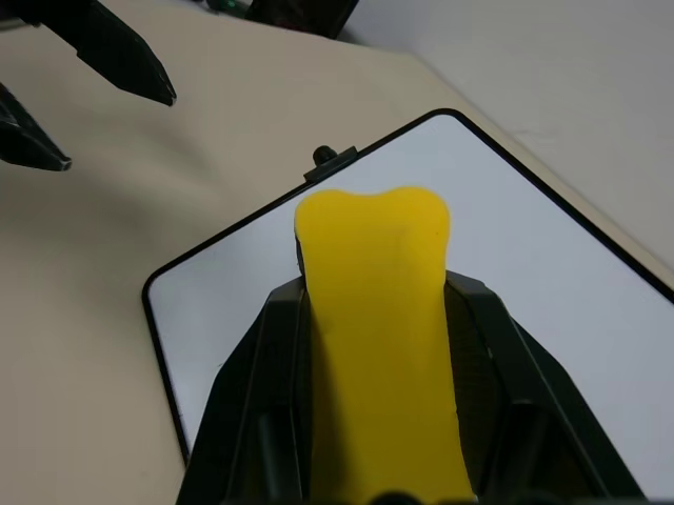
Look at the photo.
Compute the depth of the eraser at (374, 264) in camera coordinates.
3.6 in
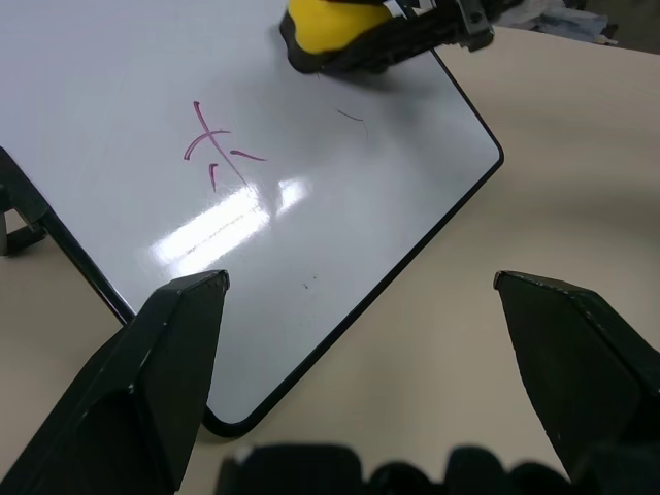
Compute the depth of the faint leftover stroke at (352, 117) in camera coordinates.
9.3 in
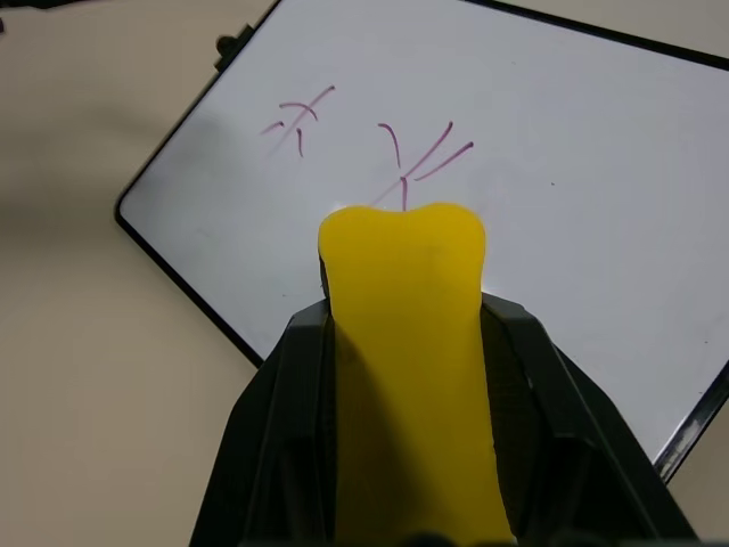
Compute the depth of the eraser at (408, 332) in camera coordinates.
3.4 in
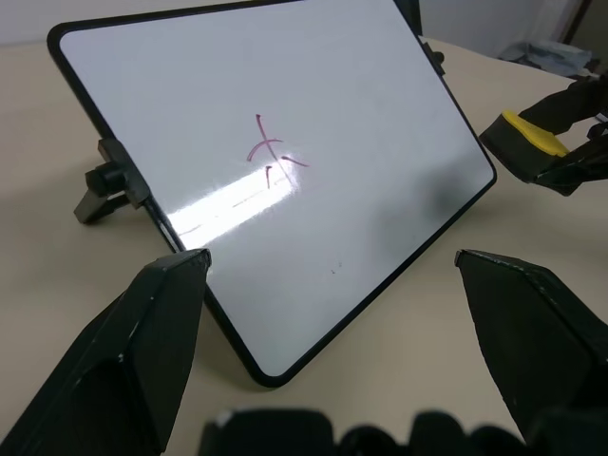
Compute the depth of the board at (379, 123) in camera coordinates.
10.3 in
